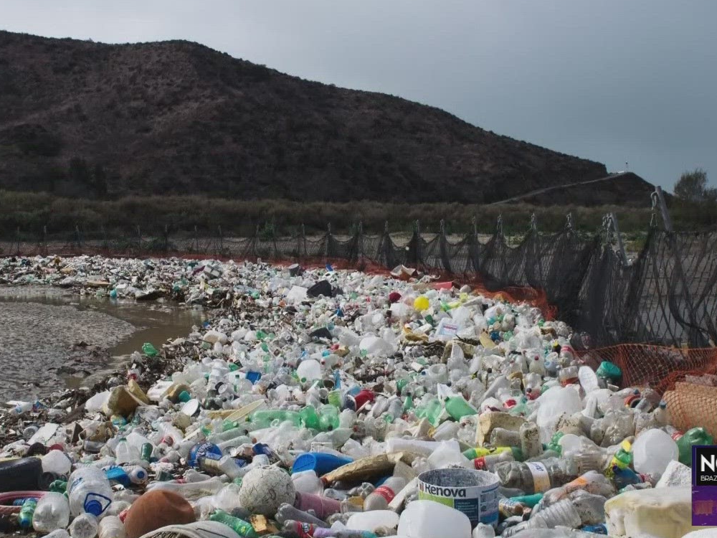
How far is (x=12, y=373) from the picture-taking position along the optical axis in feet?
26.2

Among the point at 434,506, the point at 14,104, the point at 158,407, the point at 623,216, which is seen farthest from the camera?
the point at 14,104

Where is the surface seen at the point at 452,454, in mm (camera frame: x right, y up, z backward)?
(411, -815, -3827)

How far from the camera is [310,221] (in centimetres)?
3555

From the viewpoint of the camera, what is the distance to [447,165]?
55745mm

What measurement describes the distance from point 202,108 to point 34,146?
989 centimetres

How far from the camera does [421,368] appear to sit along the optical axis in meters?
6.28

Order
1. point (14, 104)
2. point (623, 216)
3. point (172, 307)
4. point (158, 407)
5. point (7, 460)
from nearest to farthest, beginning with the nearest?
point (7, 460) → point (158, 407) → point (172, 307) → point (623, 216) → point (14, 104)

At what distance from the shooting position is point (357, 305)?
35.0 ft

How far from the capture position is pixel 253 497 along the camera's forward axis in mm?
3330

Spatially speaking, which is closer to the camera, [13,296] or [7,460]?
[7,460]

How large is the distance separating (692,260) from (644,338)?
90cm

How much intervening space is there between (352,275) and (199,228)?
1843 centimetres

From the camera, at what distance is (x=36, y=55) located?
183 ft

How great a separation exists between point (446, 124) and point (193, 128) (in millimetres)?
19521

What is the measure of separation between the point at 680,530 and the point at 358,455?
5.59ft

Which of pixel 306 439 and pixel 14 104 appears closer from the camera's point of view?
pixel 306 439

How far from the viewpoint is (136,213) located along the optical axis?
3576 centimetres

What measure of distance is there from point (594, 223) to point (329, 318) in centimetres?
2845

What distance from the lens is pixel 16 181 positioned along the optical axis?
4241 cm

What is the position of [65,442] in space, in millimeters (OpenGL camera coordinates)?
(-1726, -1024, -5010)

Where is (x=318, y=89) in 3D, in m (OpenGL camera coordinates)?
(-2.80, 12.46, -60.03)

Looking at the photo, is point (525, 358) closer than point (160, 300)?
Yes
